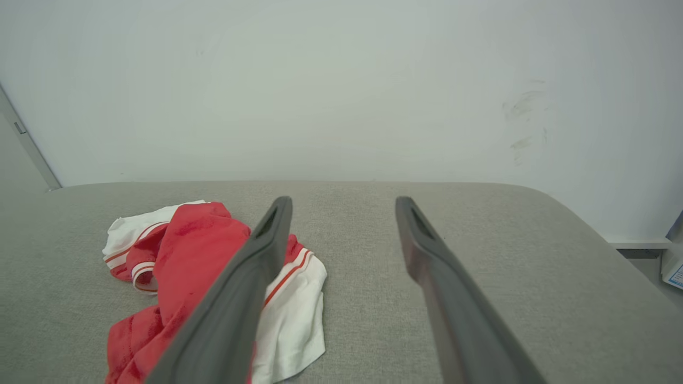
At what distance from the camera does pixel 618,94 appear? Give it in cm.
53.7 cm

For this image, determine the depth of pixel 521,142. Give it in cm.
61.0 cm

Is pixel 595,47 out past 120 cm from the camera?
No

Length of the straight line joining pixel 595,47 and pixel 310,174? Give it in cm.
68.6 cm

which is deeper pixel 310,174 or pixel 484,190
Pixel 310,174

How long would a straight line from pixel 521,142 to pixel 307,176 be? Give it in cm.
53.7 cm

